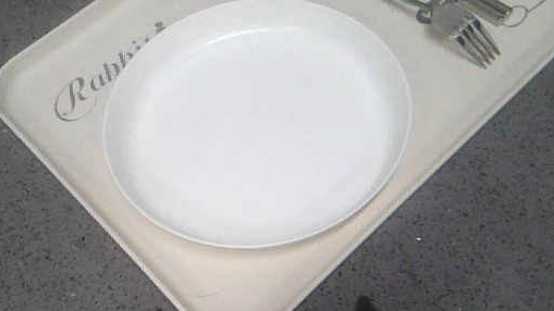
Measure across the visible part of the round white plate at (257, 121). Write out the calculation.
Physical span ≈ 18.4 cm
Edges: (108, 160), (406, 85)
Span in pixels = √((406 − 108)² + (160 − 85)²) = 307 px
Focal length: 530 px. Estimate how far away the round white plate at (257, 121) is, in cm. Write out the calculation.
Distance = focal length × physical span ÷ span in pixels = 530 × 18.4 ÷ 307 = 31.8 cm
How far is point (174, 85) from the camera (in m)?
0.358
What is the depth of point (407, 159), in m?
0.317
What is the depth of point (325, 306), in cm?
28.3
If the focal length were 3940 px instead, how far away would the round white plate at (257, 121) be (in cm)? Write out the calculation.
Distance = focal length × physical span ÷ span in pixels = 3940 × 18.4 ÷ 307 = 236.1 cm
